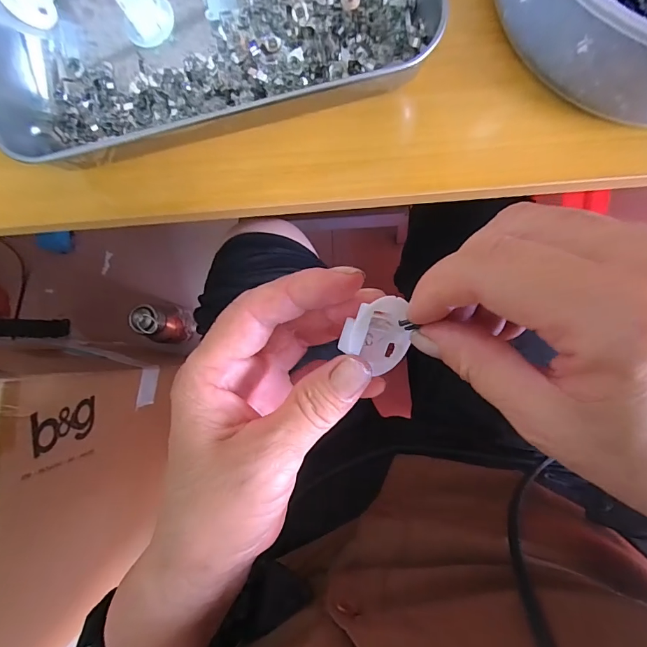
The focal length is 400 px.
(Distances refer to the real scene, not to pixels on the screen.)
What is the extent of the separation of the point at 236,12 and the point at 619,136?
0.807ft

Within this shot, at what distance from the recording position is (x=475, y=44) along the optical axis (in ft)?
0.820

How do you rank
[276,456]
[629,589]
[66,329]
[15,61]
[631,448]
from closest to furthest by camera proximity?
[631,448] → [276,456] → [629,589] → [15,61] → [66,329]

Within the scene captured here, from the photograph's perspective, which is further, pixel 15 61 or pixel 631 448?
pixel 15 61

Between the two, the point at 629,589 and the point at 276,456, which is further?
the point at 629,589

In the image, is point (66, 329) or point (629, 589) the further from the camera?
point (66, 329)

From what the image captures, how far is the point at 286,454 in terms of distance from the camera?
0.454 ft

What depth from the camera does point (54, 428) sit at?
399mm

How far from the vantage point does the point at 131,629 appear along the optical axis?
0.157 m

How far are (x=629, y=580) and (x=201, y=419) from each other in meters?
0.230

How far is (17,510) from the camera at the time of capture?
1.196 ft

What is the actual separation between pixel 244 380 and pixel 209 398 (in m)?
0.018

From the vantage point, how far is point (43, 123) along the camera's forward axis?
26.9 cm

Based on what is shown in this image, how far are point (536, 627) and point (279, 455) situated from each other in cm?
11.6

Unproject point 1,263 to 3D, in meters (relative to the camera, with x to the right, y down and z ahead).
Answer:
(-0.658, -0.114, 0.849)

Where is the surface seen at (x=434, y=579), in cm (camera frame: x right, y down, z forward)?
(5.4, 12.6, 18.1)

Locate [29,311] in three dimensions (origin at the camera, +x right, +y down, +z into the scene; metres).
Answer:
(-0.609, -0.016, 0.850)

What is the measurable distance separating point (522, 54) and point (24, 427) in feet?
1.562

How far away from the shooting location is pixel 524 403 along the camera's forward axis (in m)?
0.124

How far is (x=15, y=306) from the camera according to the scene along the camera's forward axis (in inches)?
33.55

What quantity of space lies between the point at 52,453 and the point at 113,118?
0.328 m

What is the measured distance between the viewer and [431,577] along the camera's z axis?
7.17 inches

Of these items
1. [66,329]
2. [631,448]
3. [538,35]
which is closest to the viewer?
[631,448]
